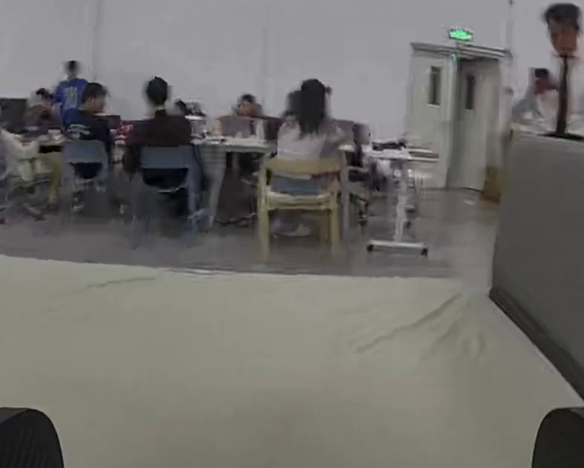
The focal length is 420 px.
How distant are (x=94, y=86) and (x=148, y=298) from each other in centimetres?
272.5

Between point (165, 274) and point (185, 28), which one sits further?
point (185, 28)

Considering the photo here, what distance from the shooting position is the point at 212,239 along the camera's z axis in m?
3.422

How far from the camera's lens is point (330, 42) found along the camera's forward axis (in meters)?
5.497

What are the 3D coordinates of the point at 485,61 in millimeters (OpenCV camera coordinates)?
(3004, -2652, 5762)

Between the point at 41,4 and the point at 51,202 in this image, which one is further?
the point at 41,4

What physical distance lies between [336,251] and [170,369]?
95.83 inches

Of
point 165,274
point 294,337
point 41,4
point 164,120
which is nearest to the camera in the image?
point 294,337

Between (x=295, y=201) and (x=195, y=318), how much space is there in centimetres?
198.9

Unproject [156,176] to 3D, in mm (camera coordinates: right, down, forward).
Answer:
(-1026, -427, 3076)

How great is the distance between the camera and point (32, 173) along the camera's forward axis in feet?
11.836

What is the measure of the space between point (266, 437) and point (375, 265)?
2.373m

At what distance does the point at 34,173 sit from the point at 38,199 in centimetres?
58.6

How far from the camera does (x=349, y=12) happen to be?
17.611 ft

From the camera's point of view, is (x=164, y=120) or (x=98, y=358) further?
(x=164, y=120)

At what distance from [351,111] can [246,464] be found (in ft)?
18.533

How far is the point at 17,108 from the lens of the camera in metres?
5.406

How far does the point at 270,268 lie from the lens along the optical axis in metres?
2.806

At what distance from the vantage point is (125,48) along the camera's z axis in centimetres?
549.1

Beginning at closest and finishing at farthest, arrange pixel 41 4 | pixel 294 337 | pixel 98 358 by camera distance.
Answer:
pixel 98 358 < pixel 294 337 < pixel 41 4

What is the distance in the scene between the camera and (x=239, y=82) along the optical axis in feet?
18.548

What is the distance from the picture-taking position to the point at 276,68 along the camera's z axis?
5.603m

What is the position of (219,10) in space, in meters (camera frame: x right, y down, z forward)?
(-1.029, -3.133, 5.357)
